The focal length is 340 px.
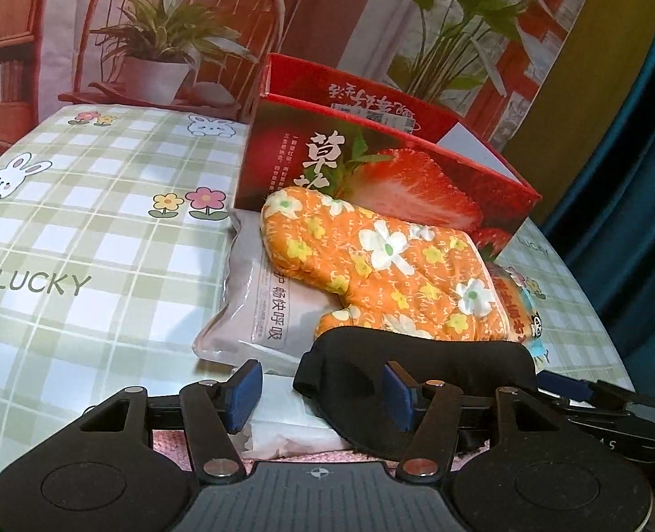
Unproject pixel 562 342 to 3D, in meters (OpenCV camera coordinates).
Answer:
(0.303, 0.093, 0.352)

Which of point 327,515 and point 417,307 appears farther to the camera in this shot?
point 417,307

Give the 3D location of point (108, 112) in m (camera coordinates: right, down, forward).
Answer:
(-0.324, -0.236, 0.392)

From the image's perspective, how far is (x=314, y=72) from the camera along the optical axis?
0.39 metres

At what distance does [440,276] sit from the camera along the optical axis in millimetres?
269

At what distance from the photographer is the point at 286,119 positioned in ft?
0.77

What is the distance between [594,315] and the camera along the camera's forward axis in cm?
44.7

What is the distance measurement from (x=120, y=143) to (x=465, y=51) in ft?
1.92

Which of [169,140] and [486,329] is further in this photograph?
[169,140]

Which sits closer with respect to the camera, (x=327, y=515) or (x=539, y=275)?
(x=327, y=515)

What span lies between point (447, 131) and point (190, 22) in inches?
17.99

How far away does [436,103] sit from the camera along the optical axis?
1.933ft

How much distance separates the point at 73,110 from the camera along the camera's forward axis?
37.5 cm

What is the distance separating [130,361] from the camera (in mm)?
177

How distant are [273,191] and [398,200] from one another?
0.360 ft

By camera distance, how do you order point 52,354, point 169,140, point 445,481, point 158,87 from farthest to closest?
point 158,87 > point 169,140 > point 52,354 > point 445,481

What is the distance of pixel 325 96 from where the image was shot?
416 mm

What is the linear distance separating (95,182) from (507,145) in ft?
2.41

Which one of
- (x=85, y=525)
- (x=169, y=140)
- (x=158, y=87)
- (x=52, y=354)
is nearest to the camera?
(x=85, y=525)

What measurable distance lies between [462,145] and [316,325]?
1.220 ft

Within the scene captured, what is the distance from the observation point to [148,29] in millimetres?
414

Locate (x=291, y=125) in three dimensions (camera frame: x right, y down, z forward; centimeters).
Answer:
(-2.7, -10.6, 23.9)

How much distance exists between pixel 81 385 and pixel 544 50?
818 millimetres
